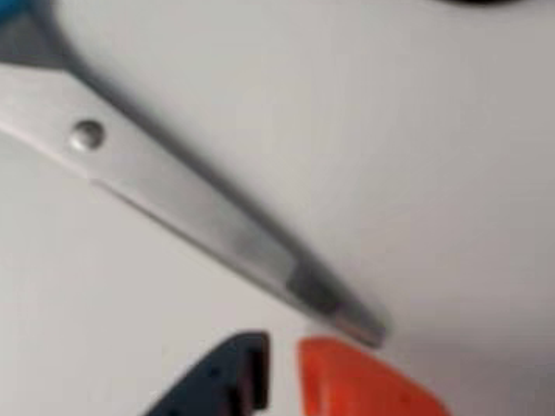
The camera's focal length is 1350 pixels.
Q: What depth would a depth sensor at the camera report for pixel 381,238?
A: 19.5 cm
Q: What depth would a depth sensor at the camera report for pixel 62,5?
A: 19.0 cm
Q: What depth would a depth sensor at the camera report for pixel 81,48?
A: 19.1 cm
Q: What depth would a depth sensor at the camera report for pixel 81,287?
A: 19.5 cm
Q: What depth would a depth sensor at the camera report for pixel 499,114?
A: 19.4 cm
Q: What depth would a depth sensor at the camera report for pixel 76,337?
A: 19.6 cm
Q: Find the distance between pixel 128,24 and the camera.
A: 19.0 cm
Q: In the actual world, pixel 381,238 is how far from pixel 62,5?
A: 5.6 cm
